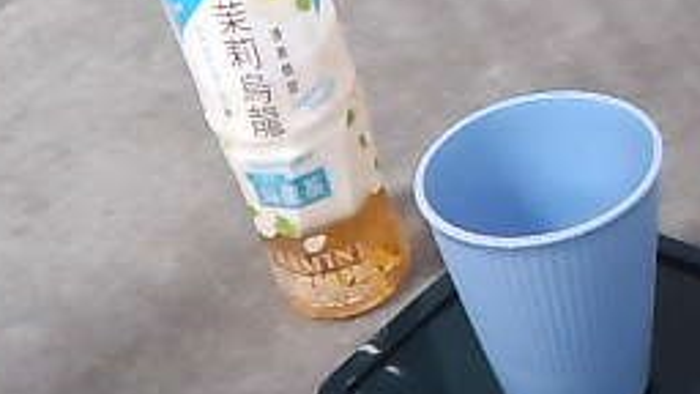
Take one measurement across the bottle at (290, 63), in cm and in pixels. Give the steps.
Real span: about 5.8 cm
Opposite edges: (201, 98), (344, 43)
Apparent span = sqrt((344 - 201)^2 + (98 - 43)^2) = 153 px
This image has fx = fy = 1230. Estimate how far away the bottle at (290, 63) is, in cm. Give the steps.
Depth = focal length * real span / apparent span = 1230 * 5.8 / 153 = 46.6 cm
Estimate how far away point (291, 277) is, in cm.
53.6
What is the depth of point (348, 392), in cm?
50.8
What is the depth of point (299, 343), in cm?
54.5
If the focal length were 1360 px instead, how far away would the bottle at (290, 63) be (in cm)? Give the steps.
Depth = focal length * real span / apparent span = 1360 * 5.8 / 153 = 51.6 cm
